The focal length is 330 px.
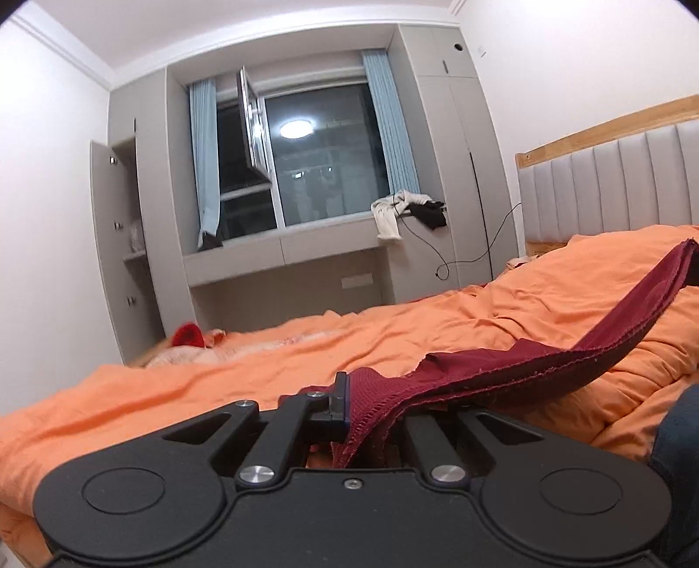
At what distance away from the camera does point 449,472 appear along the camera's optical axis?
0.198 feet

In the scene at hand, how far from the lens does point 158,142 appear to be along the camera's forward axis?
1.79 m

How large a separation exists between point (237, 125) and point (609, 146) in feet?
9.02

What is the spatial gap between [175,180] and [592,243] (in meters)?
2.37

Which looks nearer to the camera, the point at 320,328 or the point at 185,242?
the point at 320,328

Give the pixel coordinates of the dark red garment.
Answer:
(503, 367)

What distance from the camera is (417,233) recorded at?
209.4cm

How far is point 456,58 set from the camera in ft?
6.41

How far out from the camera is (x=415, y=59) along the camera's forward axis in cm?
193.1

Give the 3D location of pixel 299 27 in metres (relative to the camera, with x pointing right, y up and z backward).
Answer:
(-0.427, 2.073, -1.789)

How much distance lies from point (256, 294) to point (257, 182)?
3.175 ft

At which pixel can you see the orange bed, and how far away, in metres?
(219, 393), 0.673 metres

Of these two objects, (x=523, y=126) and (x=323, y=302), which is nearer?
(x=523, y=126)

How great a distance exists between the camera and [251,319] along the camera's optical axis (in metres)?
2.56

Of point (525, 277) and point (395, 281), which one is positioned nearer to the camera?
point (525, 277)

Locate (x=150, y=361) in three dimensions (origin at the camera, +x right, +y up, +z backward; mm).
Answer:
(-788, -224, -1061)

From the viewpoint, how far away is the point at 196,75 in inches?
77.81

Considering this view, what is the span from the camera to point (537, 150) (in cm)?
146.4

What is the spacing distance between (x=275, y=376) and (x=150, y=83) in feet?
8.15
